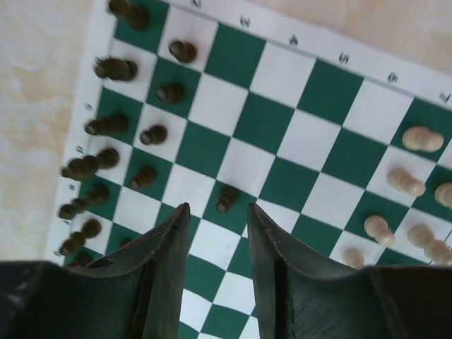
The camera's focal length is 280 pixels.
- If this photo were mirrored left-to-right, would the dark brown rook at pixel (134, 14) then appear to the left of the dark brown pawn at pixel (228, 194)?
- no
- If you're looking at the dark brown pawn in the image and want to look at the dark brown rook next, which way do you shift your gaze, right or left?
- left
- Scanning this image right to left, as in Arabic, would you reach the board at pixel (294, 114) before or after the centre?
- before
- Does the right side of the frame lie nearer to the board at pixel (294, 114) than the left side does?
- yes
